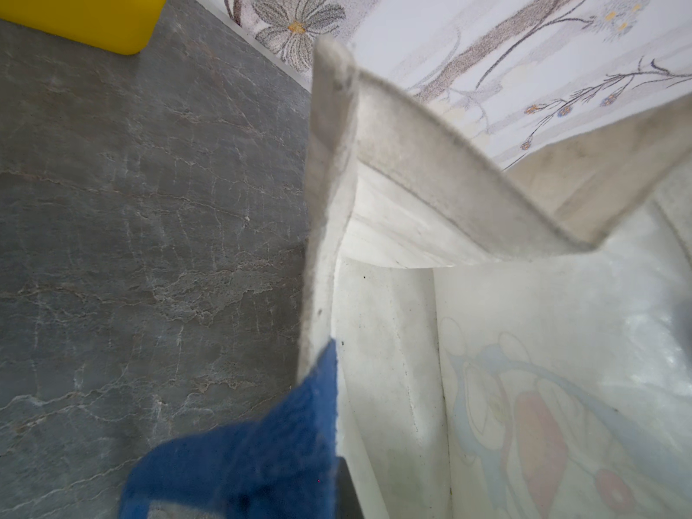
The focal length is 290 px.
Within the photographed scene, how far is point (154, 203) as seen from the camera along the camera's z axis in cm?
18.4

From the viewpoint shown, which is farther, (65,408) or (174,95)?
(174,95)

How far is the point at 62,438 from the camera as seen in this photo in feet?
0.445

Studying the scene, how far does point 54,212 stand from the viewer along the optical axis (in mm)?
144

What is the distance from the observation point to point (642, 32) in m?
0.409

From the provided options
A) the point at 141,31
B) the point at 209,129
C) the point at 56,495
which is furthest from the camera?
the point at 209,129

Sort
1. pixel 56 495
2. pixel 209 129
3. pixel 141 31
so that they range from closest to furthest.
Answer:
pixel 56 495
pixel 141 31
pixel 209 129

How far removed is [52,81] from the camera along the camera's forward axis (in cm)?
15.0

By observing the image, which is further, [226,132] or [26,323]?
[226,132]

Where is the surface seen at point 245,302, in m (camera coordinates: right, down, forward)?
(-0.081, 0.032, 0.225)

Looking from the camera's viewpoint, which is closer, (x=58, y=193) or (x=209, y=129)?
(x=58, y=193)

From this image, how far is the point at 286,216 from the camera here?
0.891 ft

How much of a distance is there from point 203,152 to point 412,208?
0.189m

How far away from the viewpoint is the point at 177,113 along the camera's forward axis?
20.3cm

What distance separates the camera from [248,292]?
0.752 ft

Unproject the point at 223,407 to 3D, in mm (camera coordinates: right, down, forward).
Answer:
(-87, 98, 200)

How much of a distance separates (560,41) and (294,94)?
0.371 m

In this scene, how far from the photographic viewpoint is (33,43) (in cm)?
14.5

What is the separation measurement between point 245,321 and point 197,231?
0.245 ft

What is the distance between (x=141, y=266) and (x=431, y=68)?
42.4cm

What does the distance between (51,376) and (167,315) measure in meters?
0.059

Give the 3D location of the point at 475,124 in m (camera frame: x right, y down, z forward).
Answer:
(0.222, -0.221, 0.520)

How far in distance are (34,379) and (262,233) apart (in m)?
0.161
